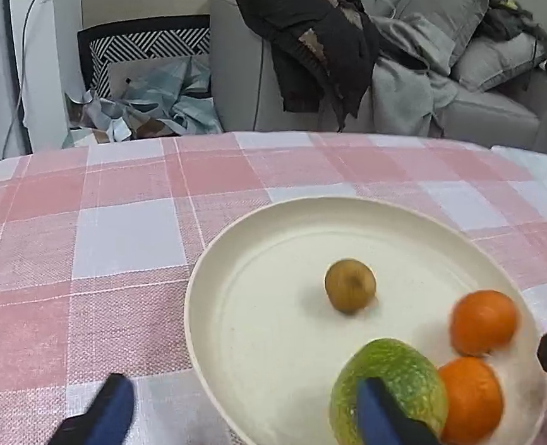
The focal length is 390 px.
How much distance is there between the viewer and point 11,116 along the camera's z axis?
891mm

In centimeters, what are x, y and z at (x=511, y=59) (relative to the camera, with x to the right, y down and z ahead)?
(90.9, -65.5, 119.2)

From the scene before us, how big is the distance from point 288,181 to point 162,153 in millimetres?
118

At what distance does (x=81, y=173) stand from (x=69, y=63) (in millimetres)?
1005

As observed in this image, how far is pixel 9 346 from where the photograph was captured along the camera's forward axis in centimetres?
16.1

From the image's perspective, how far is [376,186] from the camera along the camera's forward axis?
13.14 inches

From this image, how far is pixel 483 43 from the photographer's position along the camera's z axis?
1.222m

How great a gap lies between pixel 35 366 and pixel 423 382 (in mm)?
175

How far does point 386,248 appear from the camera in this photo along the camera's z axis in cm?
25.0

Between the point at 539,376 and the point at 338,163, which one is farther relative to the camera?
the point at 338,163

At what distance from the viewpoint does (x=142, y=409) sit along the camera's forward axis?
0.490ft

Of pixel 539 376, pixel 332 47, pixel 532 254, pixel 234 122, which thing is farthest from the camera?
pixel 234 122

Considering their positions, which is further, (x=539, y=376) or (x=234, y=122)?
(x=234, y=122)

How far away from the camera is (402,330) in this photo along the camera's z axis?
0.200 meters

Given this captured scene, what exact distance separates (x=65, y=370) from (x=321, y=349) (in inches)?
5.01

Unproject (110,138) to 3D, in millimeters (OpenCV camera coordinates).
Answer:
(-455, -250, 1024)

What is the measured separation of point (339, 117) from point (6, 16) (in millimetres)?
935

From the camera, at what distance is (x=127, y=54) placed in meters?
1.376

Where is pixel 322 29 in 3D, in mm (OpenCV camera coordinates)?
(111, -421, 768)

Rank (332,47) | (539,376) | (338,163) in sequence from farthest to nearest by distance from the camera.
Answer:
(332,47)
(338,163)
(539,376)

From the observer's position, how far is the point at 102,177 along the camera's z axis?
11.83 inches

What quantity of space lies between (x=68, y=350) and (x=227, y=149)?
0.239 metres

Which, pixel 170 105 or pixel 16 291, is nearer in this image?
pixel 16 291
